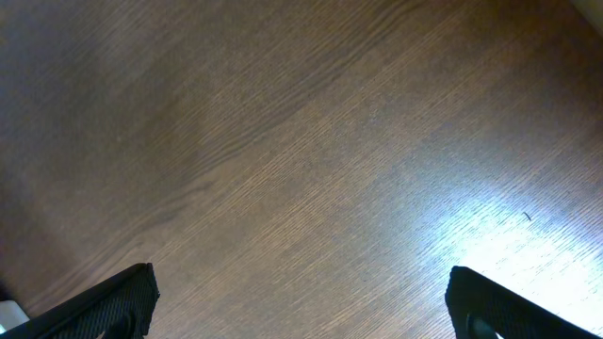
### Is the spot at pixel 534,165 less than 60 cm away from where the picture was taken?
Yes

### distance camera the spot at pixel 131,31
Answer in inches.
12.2 in

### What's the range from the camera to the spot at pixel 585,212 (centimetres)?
28.8 cm

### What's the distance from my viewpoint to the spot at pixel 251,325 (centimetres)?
30.9 cm

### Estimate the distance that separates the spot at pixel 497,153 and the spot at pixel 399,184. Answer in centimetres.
9.7 cm

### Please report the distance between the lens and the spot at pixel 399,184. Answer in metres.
0.297 m

